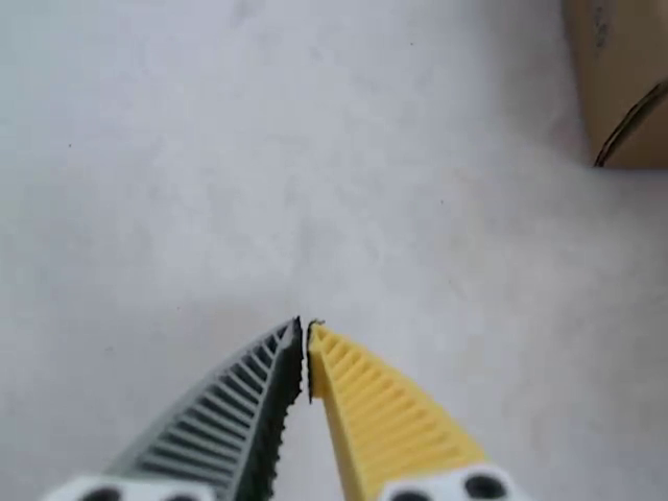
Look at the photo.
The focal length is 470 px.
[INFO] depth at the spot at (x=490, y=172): 7 inches
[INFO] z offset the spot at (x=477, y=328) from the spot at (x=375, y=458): 3 inches
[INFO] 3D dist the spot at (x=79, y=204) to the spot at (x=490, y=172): 6 inches
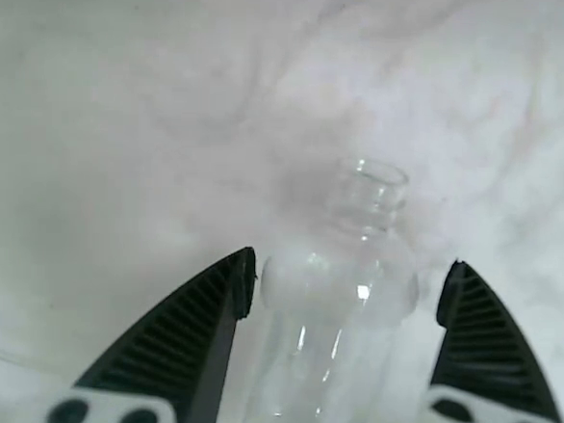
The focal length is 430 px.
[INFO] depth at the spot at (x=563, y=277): 5 inches
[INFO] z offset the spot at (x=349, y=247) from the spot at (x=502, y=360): 2 inches
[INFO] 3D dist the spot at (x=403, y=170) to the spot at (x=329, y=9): 2 inches
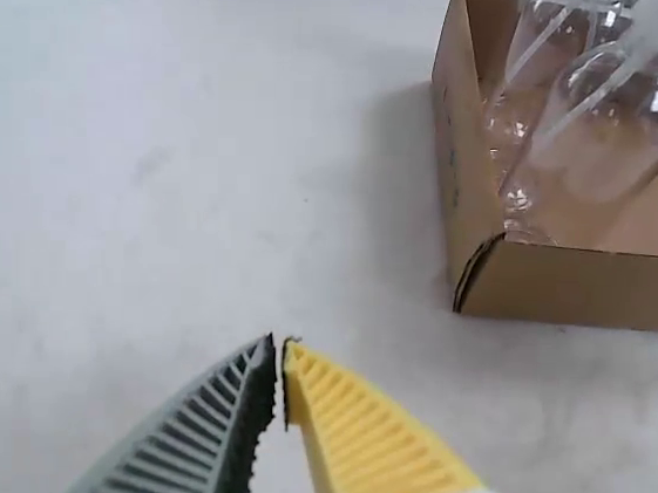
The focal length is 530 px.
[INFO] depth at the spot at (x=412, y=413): 7 inches
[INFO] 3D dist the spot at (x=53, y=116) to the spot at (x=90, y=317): 5 inches
